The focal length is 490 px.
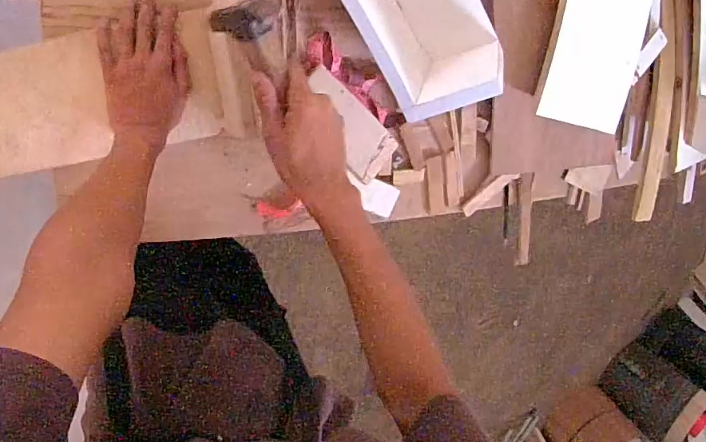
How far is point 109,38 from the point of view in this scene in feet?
1.52

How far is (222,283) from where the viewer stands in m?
0.56

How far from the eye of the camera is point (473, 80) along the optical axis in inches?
20.92

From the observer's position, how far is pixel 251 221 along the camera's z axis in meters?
0.62

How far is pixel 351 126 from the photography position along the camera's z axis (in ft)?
2.02

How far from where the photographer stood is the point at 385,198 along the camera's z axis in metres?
0.68
